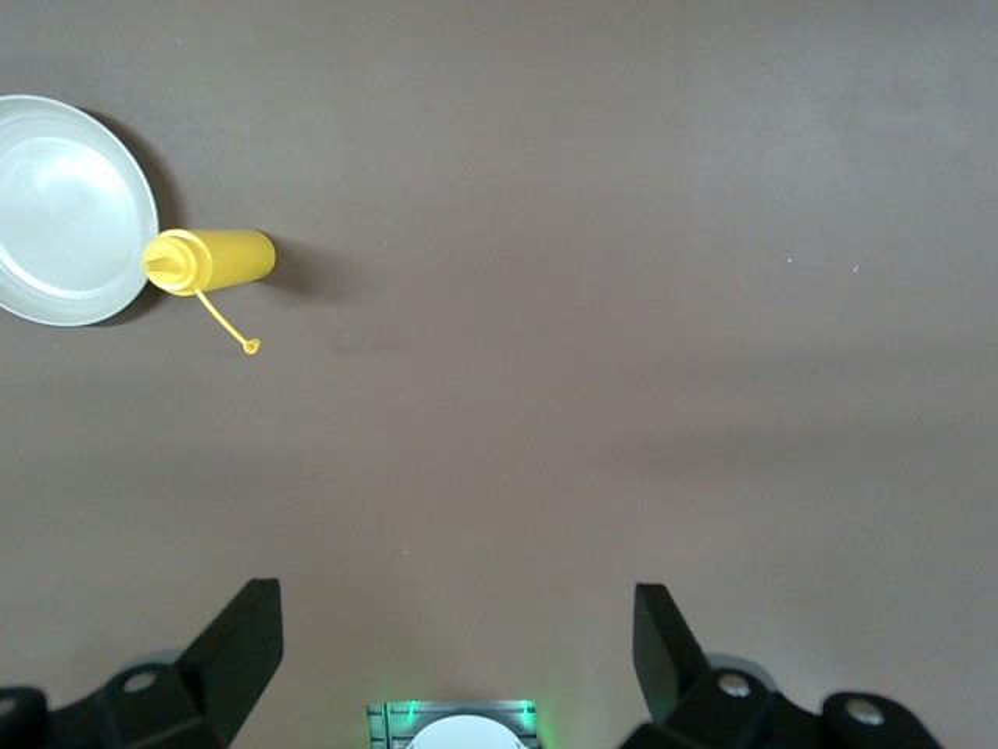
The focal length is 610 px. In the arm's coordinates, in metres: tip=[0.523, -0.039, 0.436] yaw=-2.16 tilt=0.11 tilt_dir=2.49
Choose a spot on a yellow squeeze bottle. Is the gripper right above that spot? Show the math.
Yellow squeeze bottle: at (189, 264)
Where the gripper would land: (489, 337)
Offset right in the picture ≈ -0.210 m
Offset up in the picture ≈ 0.080 m
Picture right, in the arm's axes = (cos(yaw), sin(yaw)) = (cos(-2.16), sin(-2.16)) = (-0.556, -0.831)
Picture up, in the arm's axes = (-sin(yaw), cos(yaw)) = (0.831, -0.556)
Move = offset right · picture right + offset up · picture up = -0.210 · (-0.556, -0.831) + 0.080 · (0.831, -0.556) = (0.183, 0.130) m
New position = tip + move = (0.523, -0.039) + (0.183, 0.130) = (0.706, 0.091) m
Length of the move = √(0.183² + 0.130²) = 0.224 m
Lined up (within 0.02 m)? 0.224 ≥ 0.02, so no
